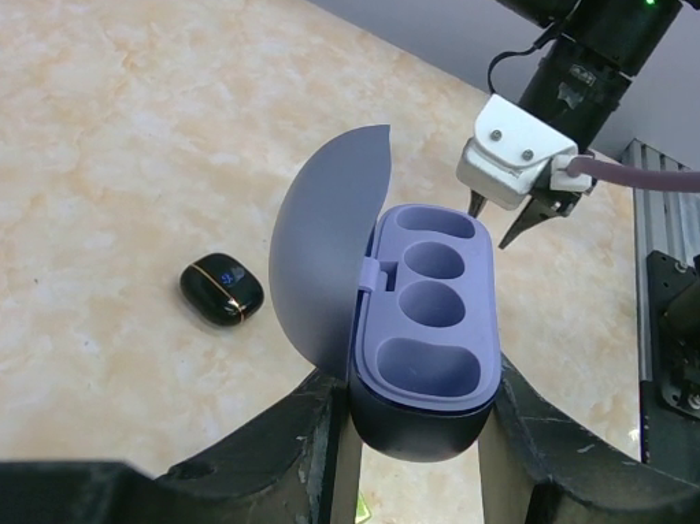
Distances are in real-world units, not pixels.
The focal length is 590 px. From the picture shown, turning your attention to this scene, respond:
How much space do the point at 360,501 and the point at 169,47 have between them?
446 mm

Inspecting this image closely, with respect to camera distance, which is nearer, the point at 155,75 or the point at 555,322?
the point at 555,322

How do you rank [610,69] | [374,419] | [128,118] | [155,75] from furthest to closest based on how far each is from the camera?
[155,75] > [128,118] > [610,69] > [374,419]

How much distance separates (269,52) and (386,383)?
1.913 feet

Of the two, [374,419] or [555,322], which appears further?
[555,322]

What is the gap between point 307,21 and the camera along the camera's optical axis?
0.684 meters

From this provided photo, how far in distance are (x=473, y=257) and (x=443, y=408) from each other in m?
0.041

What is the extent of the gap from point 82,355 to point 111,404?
0.123 feet

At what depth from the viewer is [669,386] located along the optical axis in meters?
0.499

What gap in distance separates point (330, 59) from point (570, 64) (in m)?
0.353

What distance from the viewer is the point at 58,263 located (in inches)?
16.20

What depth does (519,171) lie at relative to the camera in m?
0.311

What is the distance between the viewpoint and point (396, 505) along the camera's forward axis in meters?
0.374

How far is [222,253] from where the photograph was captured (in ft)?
1.495

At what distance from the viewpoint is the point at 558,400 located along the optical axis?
464mm

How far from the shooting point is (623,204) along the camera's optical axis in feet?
2.192

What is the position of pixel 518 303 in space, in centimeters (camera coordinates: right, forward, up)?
(15.1, 51.7, -3.7)

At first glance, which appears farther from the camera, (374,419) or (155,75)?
(155,75)

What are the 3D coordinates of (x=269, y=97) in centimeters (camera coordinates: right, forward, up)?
(-7.5, 58.2, 15.6)

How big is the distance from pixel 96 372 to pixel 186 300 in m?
0.076

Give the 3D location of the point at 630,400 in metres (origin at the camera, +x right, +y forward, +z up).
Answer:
(0.245, 0.488, -0.121)

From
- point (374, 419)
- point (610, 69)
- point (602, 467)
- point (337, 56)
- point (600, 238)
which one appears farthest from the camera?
point (337, 56)

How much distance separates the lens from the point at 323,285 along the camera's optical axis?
0.356ft
